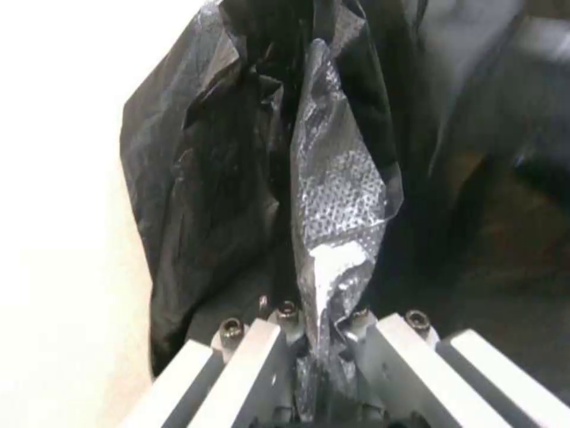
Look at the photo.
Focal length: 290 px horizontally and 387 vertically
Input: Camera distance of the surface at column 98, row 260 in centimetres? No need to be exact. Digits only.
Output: 21
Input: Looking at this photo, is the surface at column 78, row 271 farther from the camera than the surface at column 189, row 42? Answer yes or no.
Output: Yes
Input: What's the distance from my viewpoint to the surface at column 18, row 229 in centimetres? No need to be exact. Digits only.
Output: 19
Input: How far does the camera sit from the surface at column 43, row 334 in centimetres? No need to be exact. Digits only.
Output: 21
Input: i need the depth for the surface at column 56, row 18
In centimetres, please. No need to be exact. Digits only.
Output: 17
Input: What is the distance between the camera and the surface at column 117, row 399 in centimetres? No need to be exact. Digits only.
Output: 24
